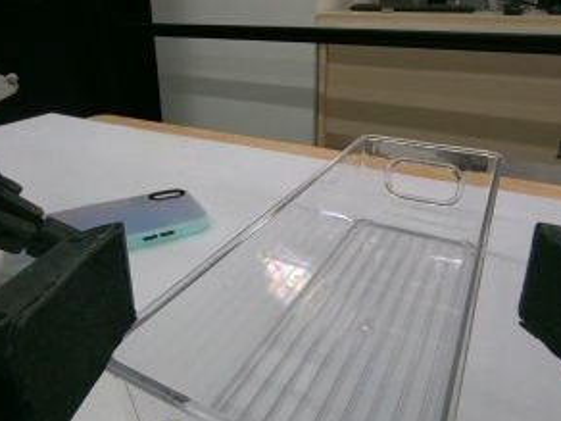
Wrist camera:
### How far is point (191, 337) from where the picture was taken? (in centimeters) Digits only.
16.7

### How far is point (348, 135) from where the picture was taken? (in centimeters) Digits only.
159.1

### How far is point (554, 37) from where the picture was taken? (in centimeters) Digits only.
90.5

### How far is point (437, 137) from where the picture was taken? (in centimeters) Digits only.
143.5

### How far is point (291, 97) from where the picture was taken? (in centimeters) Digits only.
160.1

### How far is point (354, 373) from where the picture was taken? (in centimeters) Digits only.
20.5

